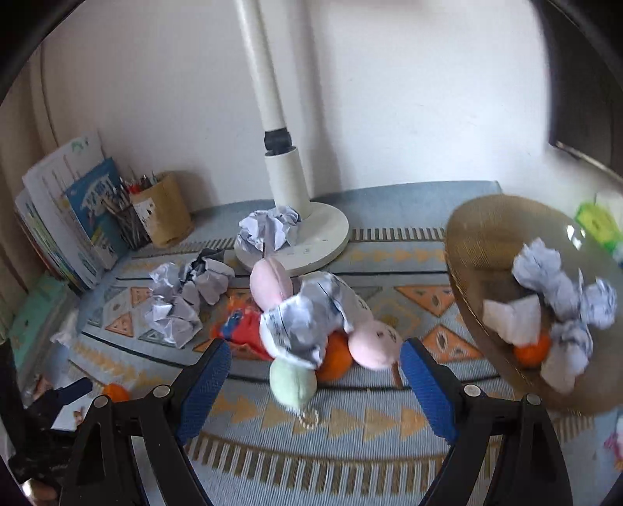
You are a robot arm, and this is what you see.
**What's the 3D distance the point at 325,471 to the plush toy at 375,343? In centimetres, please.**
Just about 10.2cm.

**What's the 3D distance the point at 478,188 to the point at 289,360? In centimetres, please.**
Just about 37.1cm.

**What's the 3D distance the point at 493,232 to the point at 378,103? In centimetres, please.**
Just about 22.5cm.

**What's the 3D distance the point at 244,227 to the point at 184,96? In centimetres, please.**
Just about 26.7cm.

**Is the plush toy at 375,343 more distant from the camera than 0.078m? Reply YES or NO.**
YES

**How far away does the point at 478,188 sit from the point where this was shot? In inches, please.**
It's roughly 11.7in from the lens.

